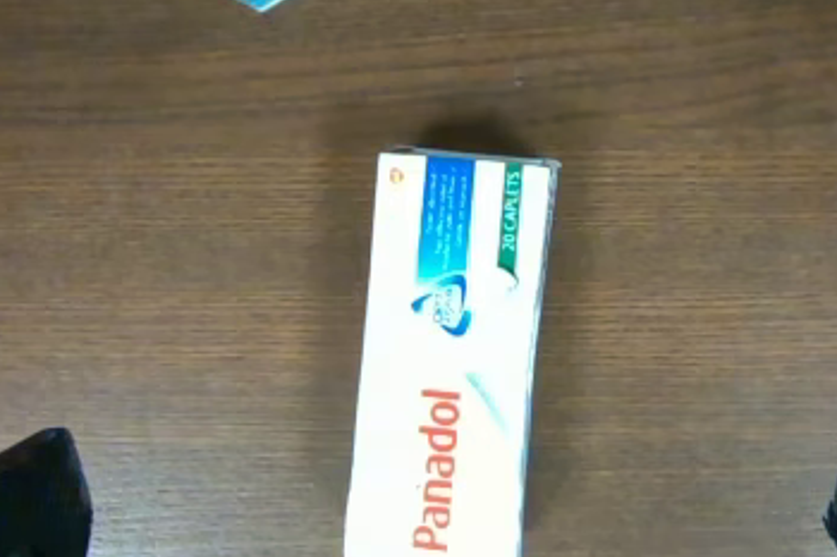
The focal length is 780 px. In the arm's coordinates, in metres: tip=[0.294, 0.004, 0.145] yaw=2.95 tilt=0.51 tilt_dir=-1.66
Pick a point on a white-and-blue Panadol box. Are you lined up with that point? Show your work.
White-and-blue Panadol box: pixel (453, 366)
Where the gripper would land: (489, 336)
Offset right in the picture: about -0.010 m
Offset up in the picture: about -0.009 m
Picture right, in the arm's axes = (cos(yaw), sin(yaw)) = (cos(2.95), sin(2.95)) = (-0.982, 0.190)
Picture up, in the arm's axes = (-sin(yaw), cos(yaw)) = (-0.190, -0.982)
Move = offset right * picture right + offset up * picture up = -0.010 * (-0.982, 0.190) + (-0.009) * (-0.190, -0.982) = (0.012, 0.007) m
New position = tip + move = (0.294, 0.004) + (0.012, 0.007) = (0.306, 0.011) m
Length of the move = sqrt(0.012^2 + 0.007^2) = 0.014 m
Lined up (within 0.02 m)? 0.014 < 0.02, so yes
